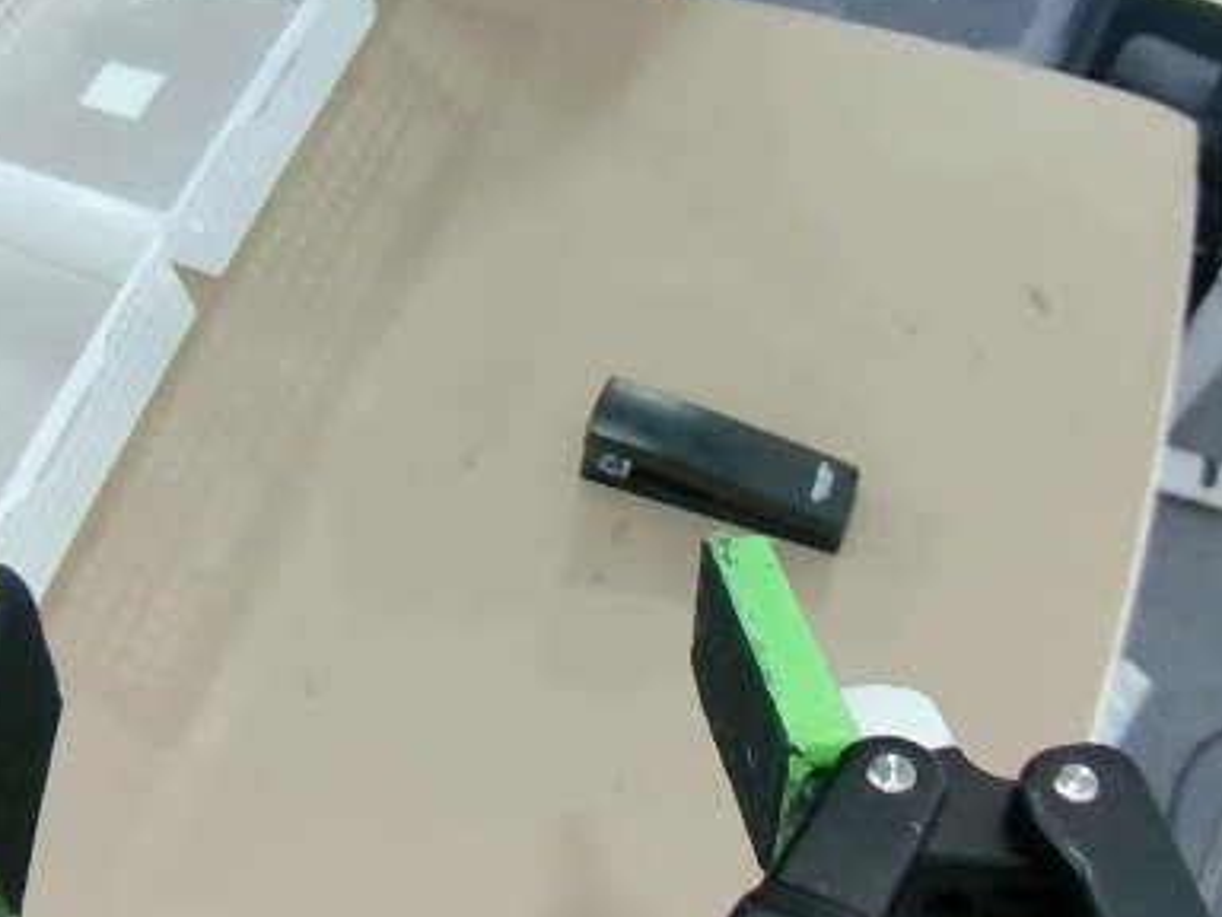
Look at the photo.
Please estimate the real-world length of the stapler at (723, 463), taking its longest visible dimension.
Approximately 112mm.
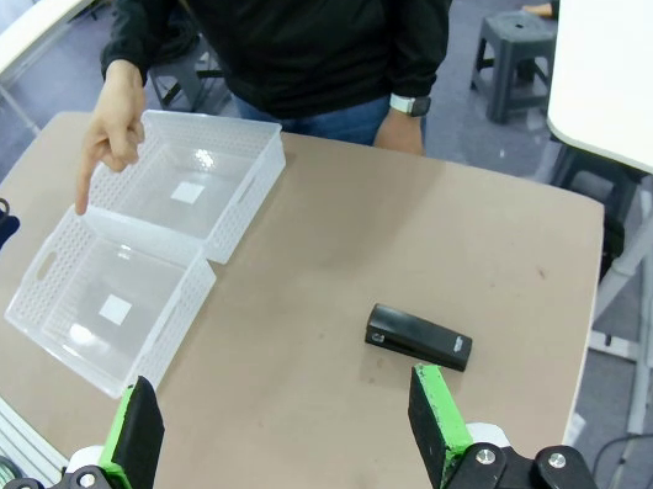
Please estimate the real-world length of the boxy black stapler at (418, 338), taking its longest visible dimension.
Approximately 113mm.
